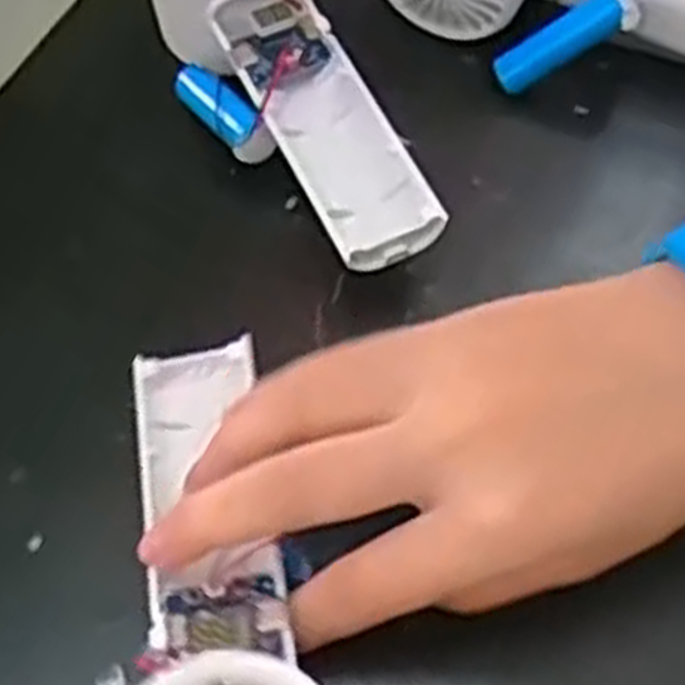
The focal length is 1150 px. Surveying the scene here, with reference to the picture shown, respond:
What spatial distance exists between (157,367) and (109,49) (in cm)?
13.9

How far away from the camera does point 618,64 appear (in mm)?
404

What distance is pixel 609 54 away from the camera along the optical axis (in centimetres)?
40.4

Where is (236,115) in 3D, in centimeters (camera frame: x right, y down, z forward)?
(-3.5, -7.4, 37.2)

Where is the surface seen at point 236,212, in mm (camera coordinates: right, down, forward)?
(-36, -43, 382)

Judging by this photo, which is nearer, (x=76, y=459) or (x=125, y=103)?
(x=76, y=459)

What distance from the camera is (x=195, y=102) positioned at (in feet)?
1.278

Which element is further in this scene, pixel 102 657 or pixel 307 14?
pixel 307 14

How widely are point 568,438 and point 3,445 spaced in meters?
0.175

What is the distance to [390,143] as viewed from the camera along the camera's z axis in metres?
0.354

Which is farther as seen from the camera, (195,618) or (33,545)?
(33,545)

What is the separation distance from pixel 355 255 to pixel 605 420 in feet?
0.336

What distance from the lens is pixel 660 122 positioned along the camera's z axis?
403 mm

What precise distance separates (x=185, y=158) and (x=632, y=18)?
15.5cm

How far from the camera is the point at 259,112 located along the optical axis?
36.2cm

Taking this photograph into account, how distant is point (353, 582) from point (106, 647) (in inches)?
3.16

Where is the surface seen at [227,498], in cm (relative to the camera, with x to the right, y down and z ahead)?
(-2.8, 3.7, 27.5)

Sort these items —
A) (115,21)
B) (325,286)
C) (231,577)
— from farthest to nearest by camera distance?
(115,21), (325,286), (231,577)

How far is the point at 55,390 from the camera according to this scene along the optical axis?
0.353 m

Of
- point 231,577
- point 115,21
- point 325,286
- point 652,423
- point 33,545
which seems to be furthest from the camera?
point 115,21

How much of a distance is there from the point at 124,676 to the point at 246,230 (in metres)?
0.148

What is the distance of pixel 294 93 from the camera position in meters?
0.371

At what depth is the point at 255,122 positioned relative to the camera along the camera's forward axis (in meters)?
0.361
